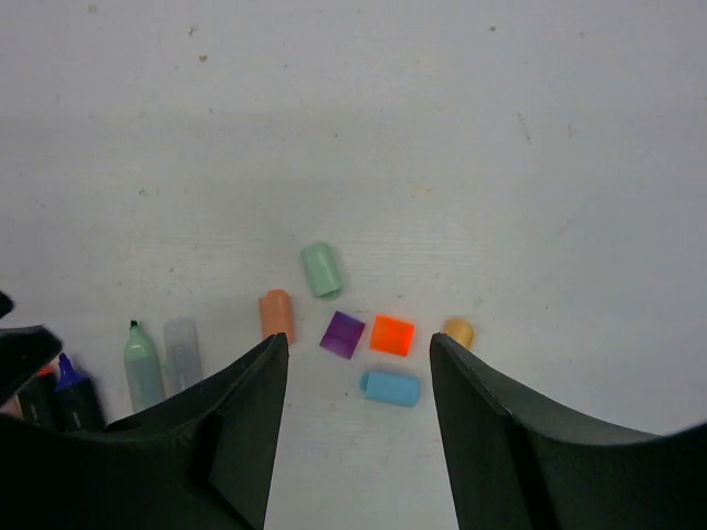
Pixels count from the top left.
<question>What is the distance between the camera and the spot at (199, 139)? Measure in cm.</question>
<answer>Looks like 36.1cm.</answer>
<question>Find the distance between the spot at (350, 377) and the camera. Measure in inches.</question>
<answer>It's about 13.6in away.</answer>
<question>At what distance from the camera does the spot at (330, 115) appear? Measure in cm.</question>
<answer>About 36.1cm.</answer>
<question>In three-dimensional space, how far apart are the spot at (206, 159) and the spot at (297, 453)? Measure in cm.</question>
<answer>approx 25.0cm</answer>
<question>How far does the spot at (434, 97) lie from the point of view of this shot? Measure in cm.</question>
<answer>36.1cm, roughly.</answer>
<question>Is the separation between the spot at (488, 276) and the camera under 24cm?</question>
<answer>no</answer>
